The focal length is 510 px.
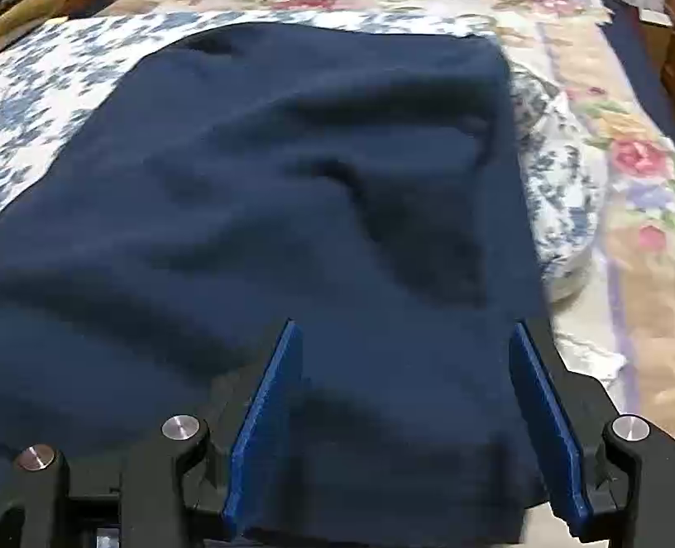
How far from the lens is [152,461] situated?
70 mm

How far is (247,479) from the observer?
0.075 metres

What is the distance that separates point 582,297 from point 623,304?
52 millimetres

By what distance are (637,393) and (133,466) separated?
0.537 meters

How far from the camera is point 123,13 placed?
1.212 m

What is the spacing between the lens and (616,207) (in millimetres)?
657

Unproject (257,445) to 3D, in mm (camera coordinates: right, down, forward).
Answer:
(-13, 28, 81)

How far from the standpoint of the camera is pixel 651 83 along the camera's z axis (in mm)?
911

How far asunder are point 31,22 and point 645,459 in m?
0.698

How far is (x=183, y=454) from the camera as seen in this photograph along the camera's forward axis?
7.2 centimetres

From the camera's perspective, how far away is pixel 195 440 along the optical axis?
0.074 m

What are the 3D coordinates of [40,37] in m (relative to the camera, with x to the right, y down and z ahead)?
(-0.368, -0.263, 0.507)

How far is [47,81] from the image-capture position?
0.430m

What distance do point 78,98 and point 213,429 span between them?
1.382 ft

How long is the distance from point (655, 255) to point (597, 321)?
0.503 feet

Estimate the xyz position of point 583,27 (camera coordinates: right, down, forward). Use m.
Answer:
(0.603, -0.603, 1.089)

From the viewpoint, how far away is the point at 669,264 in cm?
58.0

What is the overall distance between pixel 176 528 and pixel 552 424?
0.194 feet
